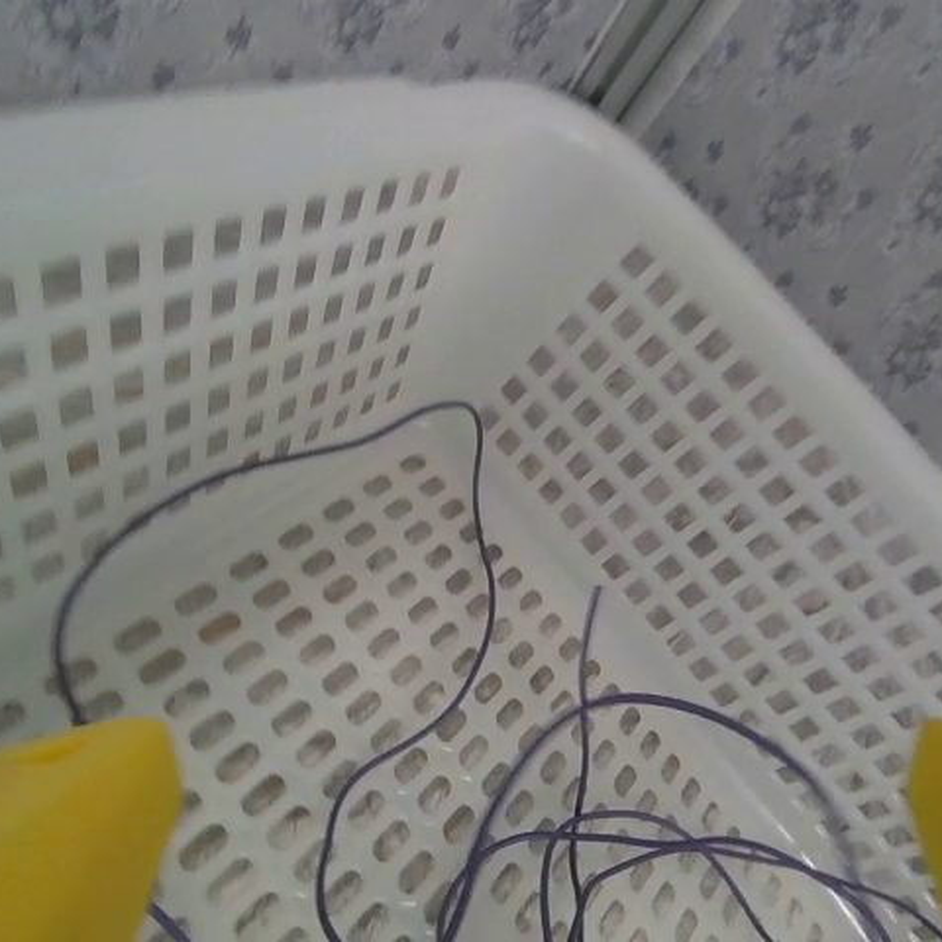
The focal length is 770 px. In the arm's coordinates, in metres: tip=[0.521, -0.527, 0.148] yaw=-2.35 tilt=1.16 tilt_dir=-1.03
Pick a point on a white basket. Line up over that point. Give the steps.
White basket: pixel (156, 293)
Going straight down, the gripper lands at: (298, 889)
Offset right in the image ~ -0.062 m
Offset up in the image ~ 0.078 m
Image right, in the arm's axes = (cos(yaw), sin(yaw)) = (cos(-2.35), sin(-2.35)) = (-0.703, -0.711)
Image up, in the arm's axes = (-sin(yaw), cos(yaw)) = (0.711, -0.703)
Move = offset right * image right + offset up * image up = -0.062 * (-0.703, -0.711) + 0.078 * (0.711, -0.703) = (0.099, -0.011) m
New position = tip + move = (0.521, -0.527) + (0.099, -0.011) = (0.620, -0.538) m
Distance to move = sqrt(0.099**2 + (-0.011)**2) = 0.100 m
Lined up before moving (within 0.02 m)? 0.100 >= 0.02, so no
